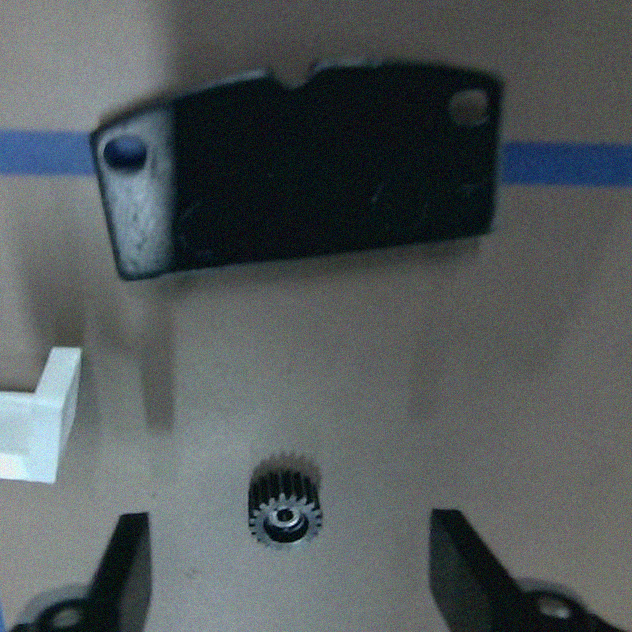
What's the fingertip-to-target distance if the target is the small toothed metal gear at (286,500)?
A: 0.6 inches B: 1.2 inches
A
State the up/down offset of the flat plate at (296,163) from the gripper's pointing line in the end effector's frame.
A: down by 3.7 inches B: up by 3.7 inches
B
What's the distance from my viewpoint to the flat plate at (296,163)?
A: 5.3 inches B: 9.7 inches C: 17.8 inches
A
